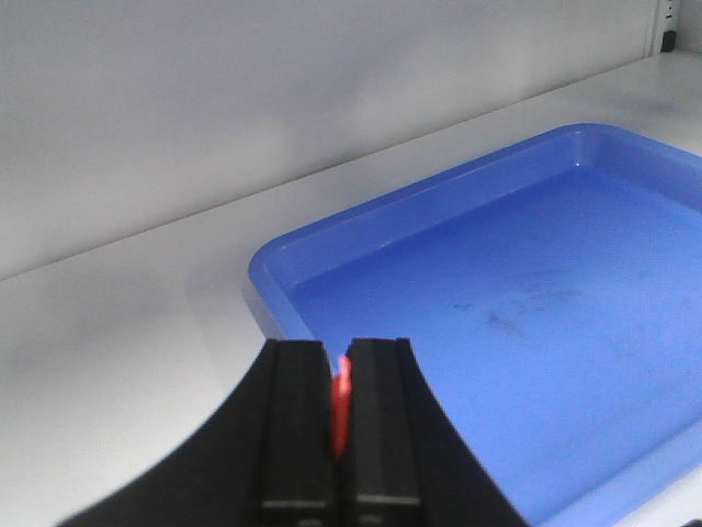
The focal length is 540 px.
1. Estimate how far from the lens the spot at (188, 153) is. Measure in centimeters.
It's roughly 48.1 centimeters from the lens.
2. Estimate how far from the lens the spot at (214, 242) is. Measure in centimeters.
It's roughly 45.6 centimeters from the lens.
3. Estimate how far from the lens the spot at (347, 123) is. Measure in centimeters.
It's roughly 53.5 centimeters from the lens.
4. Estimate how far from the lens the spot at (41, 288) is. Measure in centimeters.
It's roughly 43.8 centimeters from the lens.
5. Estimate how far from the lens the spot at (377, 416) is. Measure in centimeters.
It's roughly 8.8 centimeters from the lens.
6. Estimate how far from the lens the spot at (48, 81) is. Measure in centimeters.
It's roughly 41.1 centimeters from the lens.
